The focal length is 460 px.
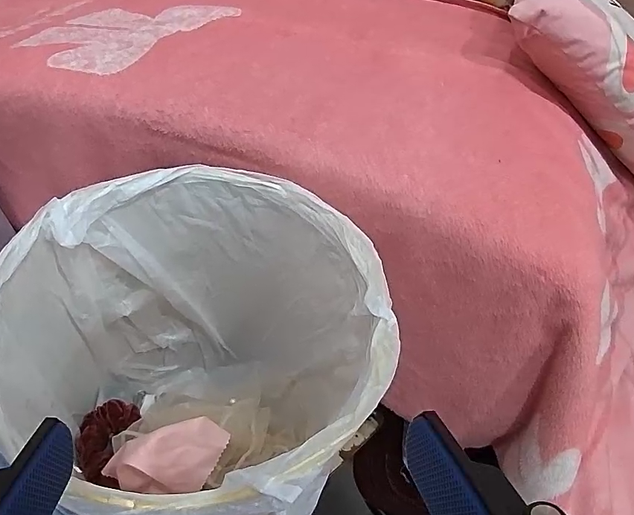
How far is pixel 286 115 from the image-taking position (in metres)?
0.362

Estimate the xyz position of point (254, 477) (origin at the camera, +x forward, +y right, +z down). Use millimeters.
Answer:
(180, -24, 94)

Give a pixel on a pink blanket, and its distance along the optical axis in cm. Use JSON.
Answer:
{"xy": [313, 114], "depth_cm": 36.9}

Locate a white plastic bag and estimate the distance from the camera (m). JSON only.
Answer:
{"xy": [358, 278], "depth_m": 0.287}

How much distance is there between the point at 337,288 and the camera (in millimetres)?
315

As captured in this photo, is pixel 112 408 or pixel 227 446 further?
pixel 112 408

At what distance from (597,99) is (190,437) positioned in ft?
1.908

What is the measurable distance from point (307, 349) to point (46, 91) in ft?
1.163

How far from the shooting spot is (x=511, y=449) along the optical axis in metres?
0.364

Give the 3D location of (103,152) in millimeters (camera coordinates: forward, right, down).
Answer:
(389, -194, -102)

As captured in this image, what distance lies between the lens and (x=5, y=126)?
0.414 metres

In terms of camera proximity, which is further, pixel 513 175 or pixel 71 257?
pixel 513 175

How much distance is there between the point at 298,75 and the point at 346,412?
332mm

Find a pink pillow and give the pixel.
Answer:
[603,55]

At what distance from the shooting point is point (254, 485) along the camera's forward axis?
0.175m

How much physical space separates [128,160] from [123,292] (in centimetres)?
12.4

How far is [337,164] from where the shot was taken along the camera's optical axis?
331 mm

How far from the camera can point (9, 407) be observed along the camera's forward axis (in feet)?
0.623

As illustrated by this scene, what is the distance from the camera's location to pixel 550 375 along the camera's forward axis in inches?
12.70

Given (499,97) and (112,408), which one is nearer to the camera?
(112,408)
